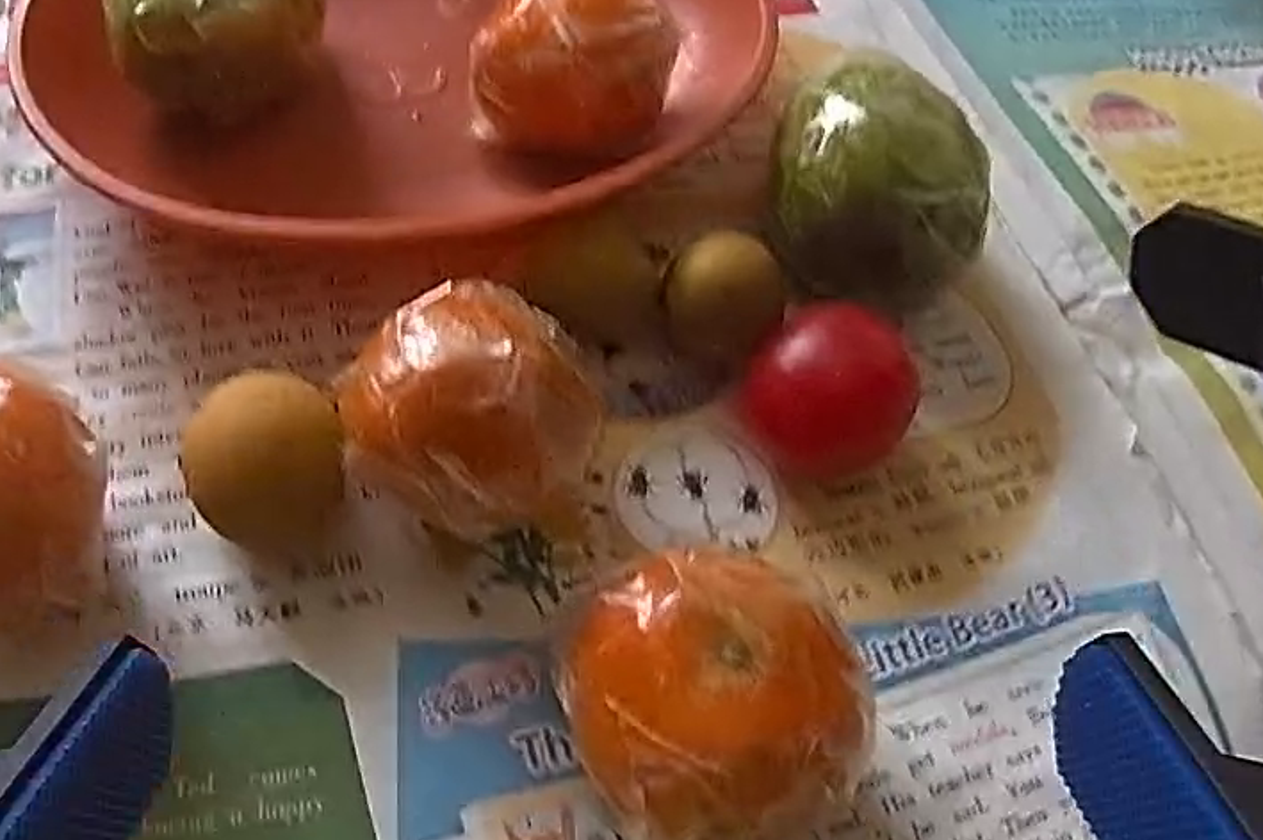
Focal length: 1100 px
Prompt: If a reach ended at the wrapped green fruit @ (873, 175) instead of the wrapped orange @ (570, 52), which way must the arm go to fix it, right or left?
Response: Left

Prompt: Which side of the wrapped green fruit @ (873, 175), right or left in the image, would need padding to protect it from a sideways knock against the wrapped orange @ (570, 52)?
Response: Left

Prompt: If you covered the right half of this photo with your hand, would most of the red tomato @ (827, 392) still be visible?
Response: No

